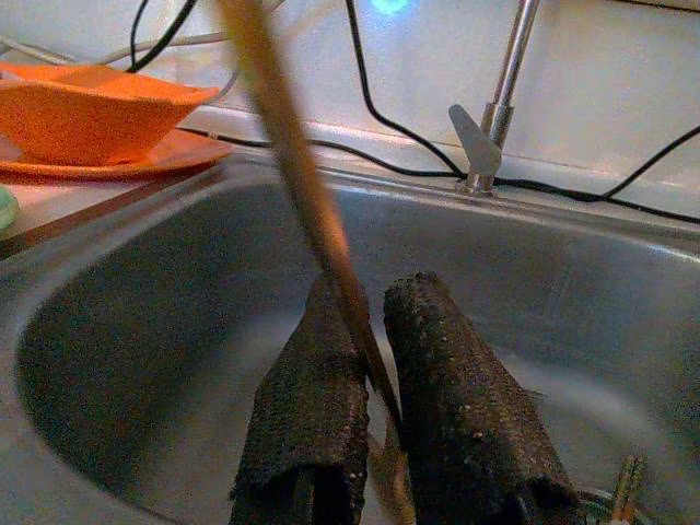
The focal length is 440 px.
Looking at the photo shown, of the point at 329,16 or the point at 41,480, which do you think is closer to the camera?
the point at 41,480

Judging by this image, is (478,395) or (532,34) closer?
(478,395)

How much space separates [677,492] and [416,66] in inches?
17.56

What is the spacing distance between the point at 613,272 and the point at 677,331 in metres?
0.071

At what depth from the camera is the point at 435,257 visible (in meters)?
0.428

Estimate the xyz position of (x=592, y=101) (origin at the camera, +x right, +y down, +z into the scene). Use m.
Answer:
(0.254, -0.163, 0.457)

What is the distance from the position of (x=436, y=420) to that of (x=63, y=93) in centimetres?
30.0

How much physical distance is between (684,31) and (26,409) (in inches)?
22.58

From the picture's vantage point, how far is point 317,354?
6.9 centimetres

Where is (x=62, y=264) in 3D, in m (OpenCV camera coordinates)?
(-0.130, 0.003, 0.199)

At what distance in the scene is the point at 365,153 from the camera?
481mm

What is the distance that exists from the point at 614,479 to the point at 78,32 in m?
0.682

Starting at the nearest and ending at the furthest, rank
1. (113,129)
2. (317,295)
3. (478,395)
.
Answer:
(478,395), (317,295), (113,129)

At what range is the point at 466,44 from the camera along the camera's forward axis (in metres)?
0.445

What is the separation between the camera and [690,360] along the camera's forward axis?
376 millimetres

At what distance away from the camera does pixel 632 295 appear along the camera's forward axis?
0.403m

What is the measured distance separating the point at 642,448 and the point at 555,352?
0.105 m

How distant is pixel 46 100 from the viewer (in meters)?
0.269

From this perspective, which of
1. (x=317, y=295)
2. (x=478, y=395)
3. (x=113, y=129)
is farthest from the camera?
(x=113, y=129)

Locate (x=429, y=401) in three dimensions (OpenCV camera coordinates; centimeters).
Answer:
(1.2, 2.2, 6.7)

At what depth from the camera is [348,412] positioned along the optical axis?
0.061 meters

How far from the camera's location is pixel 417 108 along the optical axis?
476mm

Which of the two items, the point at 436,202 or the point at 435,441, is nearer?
the point at 435,441
